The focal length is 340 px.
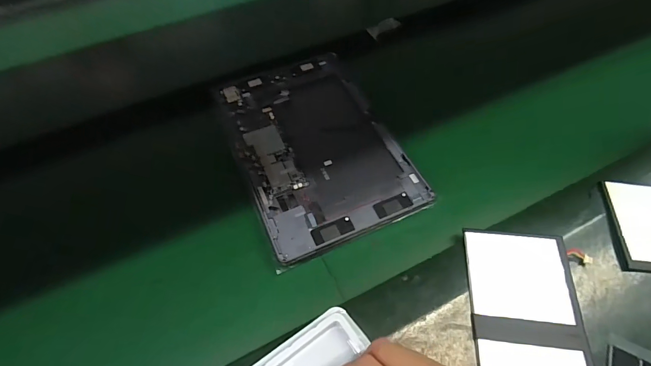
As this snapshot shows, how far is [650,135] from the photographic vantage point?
37.1cm

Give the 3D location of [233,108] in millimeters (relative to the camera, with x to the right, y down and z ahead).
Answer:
(-113, -91, 422)

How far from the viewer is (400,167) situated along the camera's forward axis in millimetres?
367

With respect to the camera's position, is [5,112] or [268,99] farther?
[5,112]

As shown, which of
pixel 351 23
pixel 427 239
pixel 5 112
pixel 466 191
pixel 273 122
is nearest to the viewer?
pixel 427 239

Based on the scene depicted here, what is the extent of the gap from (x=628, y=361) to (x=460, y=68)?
0.576 metres

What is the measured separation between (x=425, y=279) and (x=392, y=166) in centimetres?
12.1

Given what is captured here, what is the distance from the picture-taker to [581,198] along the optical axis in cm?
34.6

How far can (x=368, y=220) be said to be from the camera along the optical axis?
33.4 cm

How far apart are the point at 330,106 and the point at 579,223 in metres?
0.287

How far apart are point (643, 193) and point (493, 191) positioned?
0.722ft

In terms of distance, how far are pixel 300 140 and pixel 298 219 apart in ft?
0.333

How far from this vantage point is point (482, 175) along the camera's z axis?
0.380 m

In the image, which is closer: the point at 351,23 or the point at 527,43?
the point at 527,43

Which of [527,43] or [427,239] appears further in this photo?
[527,43]

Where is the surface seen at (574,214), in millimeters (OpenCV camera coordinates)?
(244, 31, 338)

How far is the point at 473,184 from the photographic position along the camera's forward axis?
1.220 feet

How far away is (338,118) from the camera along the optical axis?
0.409 meters

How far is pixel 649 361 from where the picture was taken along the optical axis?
270 mm

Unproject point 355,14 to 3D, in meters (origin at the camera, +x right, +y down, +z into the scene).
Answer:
(0.070, -0.394, 0.805)

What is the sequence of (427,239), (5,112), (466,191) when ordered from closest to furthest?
(427,239), (466,191), (5,112)

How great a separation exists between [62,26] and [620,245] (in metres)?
1.036

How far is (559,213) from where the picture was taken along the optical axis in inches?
13.44
